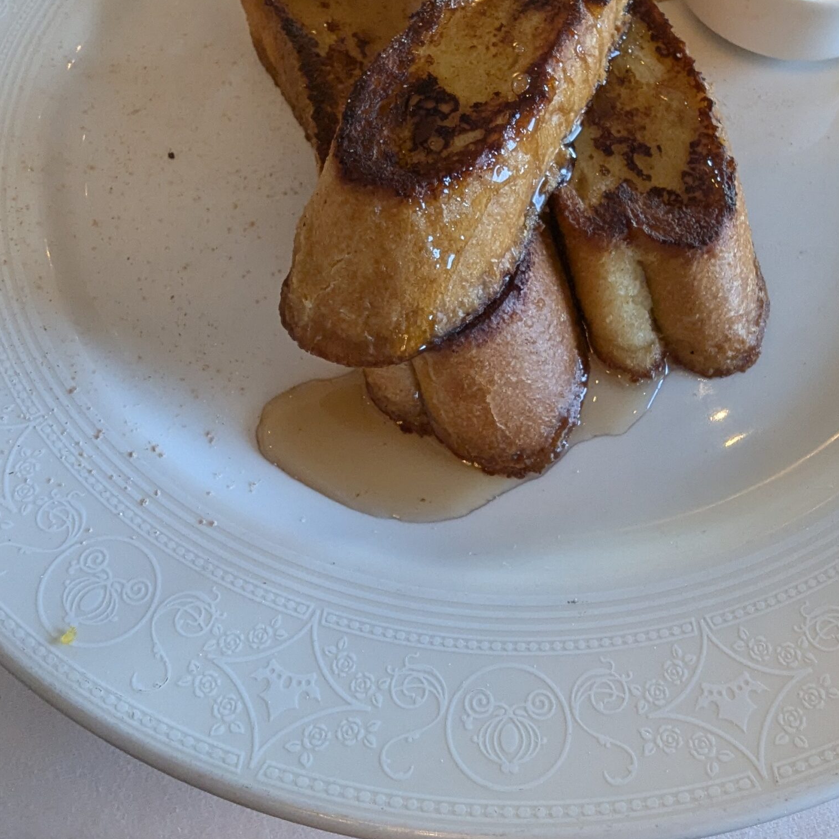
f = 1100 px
Compare the white ceramic bowl with the maple syrup puddle at pixel <408, 461>: which one is closer to the camera? Answer: the maple syrup puddle
Please estimate how far the white ceramic bowl at pixel <779, 6> lies from the maple syrup puddle at pixel <408, 461>. Give it in meters. Answer: roughly 0.137m
